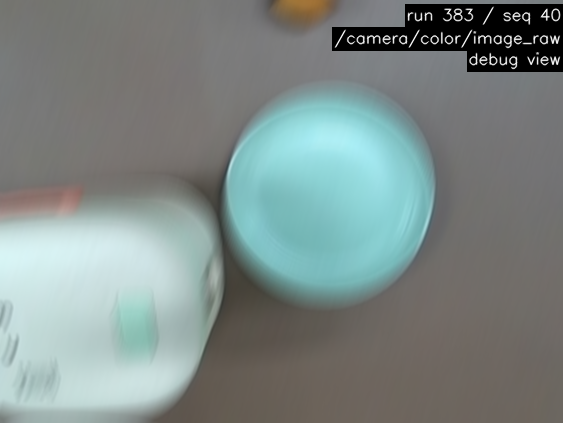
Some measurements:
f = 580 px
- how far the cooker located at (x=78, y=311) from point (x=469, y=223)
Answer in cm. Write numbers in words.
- thirty-seven centimetres
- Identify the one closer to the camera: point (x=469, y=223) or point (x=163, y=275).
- point (x=163, y=275)
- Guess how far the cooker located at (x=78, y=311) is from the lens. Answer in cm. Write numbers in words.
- forty-two centimetres
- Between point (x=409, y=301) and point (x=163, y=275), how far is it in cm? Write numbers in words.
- twenty-nine centimetres
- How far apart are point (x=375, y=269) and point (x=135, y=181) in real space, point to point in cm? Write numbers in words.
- twenty-six centimetres
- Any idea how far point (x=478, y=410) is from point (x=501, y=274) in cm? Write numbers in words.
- sixteen centimetres
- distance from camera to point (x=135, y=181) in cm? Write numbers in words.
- fifty-nine centimetres
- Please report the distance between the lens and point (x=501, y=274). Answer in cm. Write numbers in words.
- fifty-eight centimetres
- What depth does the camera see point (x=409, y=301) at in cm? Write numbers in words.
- fifty-nine centimetres
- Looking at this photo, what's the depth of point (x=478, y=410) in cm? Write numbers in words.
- sixty-one centimetres
